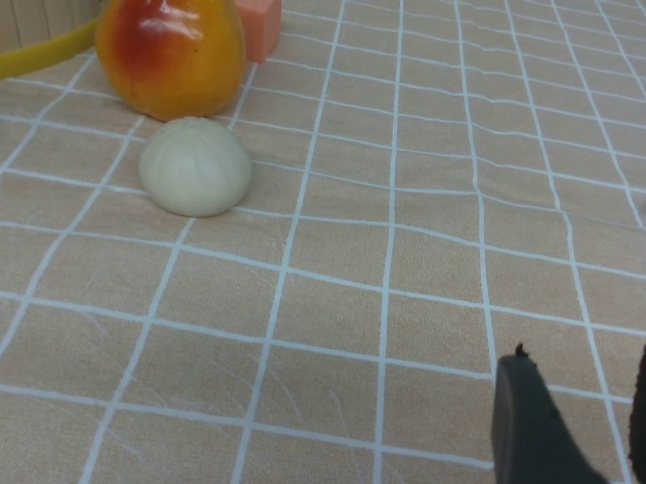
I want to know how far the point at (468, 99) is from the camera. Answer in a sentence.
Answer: I'd estimate 42.0 cm.
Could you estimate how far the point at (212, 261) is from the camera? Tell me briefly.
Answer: About 28.0 cm from the camera.
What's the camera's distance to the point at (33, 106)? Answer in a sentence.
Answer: The depth is 35.0 cm.
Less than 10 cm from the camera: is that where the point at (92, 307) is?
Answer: No
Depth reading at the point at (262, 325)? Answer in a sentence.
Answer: That's 25.8 cm.
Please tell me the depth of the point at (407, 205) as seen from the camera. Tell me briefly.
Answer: Depth: 32.8 cm.
